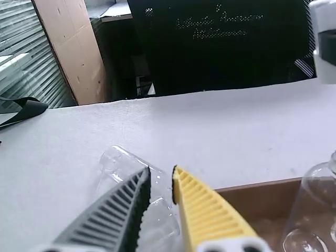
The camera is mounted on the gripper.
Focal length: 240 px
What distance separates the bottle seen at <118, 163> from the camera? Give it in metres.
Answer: roughly 0.33 metres
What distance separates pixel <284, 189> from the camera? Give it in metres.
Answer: roughly 0.21 metres
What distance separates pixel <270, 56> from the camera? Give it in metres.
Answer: roughly 0.51 metres
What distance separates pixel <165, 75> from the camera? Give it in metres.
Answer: roughly 0.56 metres
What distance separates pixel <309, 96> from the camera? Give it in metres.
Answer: roughly 0.41 metres
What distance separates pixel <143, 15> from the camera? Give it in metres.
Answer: roughly 0.45 metres
